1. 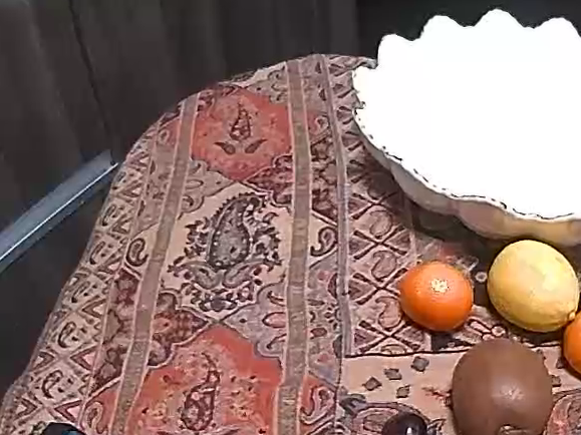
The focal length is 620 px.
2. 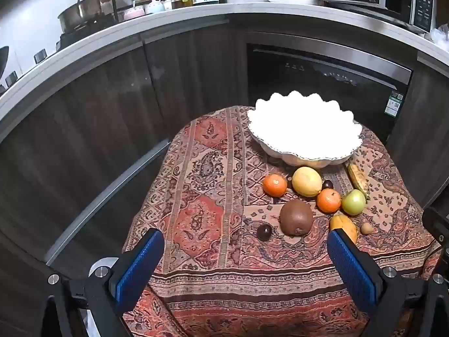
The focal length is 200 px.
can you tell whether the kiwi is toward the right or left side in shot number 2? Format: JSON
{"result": "right"}
